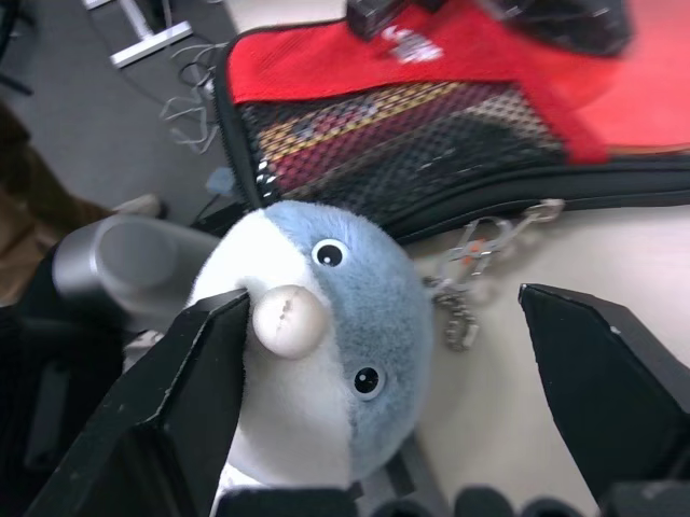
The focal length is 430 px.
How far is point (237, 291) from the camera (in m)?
0.100
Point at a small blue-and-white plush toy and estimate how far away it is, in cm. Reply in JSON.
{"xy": [341, 333], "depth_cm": 10.0}
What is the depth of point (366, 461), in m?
0.100
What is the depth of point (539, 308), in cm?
9.7
